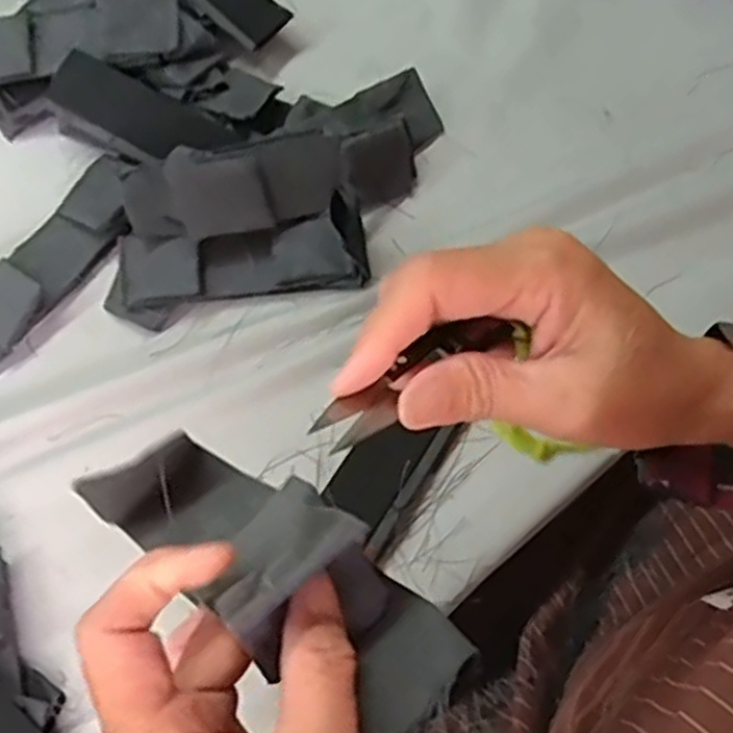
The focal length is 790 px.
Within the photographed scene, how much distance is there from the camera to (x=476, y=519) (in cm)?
46.5

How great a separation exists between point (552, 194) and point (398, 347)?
34.8 cm

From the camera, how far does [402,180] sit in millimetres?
543

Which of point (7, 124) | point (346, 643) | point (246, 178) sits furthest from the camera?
point (7, 124)

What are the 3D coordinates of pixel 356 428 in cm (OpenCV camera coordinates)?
(-0.2, 1.8, 22.9)

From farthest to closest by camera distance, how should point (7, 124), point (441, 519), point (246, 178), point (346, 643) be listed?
1. point (7, 124)
2. point (246, 178)
3. point (441, 519)
4. point (346, 643)

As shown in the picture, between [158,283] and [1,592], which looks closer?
[1,592]

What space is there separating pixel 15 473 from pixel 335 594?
33.9 centimetres

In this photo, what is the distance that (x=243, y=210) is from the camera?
0.523 metres

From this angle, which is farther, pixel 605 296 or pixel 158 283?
pixel 158 283

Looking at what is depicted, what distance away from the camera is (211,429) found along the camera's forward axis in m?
0.478

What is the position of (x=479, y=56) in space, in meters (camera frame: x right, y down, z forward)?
(0.085, -0.224, 0.587)

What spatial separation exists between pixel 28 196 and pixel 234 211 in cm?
15.6

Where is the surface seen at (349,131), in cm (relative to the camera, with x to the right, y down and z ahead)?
(-0.8, -14.9, 52.7)

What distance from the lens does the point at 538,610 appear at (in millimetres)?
505

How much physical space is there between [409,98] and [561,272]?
14.54 inches

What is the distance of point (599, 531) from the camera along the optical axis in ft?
1.674

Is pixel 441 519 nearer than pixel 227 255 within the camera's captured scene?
Yes

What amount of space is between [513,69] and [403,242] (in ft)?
0.540

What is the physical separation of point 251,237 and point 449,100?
0.561ft

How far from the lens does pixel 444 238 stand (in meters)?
0.538

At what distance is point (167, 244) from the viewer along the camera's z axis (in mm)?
537

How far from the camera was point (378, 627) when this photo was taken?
251 mm
